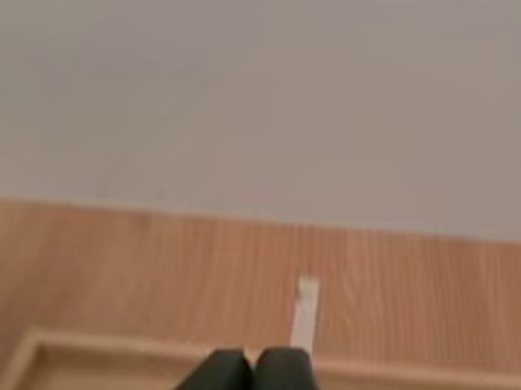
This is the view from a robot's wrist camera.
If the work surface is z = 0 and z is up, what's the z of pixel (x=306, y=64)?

approx. 11.1 cm

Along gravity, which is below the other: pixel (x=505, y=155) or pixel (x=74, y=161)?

pixel (x=74, y=161)

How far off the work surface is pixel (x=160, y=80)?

approx. 9.3 cm

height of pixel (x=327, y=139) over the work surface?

approx. 6.3 cm

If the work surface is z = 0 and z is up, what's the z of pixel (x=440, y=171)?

approx. 4.7 cm

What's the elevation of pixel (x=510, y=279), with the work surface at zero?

approx. 0.0 cm

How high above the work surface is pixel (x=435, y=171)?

approx. 4.6 cm

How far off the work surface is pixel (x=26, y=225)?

approx. 0.0 cm

